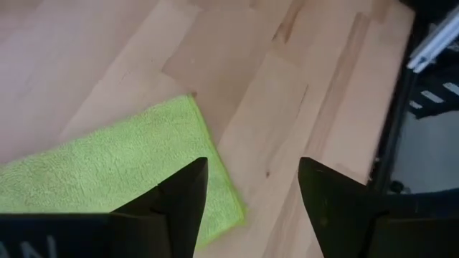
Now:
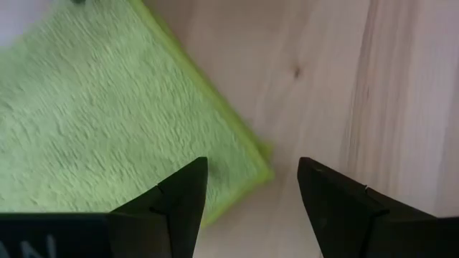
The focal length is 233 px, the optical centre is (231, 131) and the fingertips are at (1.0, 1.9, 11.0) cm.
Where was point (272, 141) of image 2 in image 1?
[249, 205]
